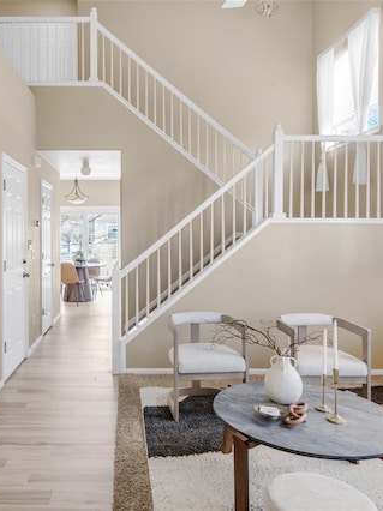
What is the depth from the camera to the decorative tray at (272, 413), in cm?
226.9
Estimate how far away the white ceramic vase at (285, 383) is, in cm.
240.4
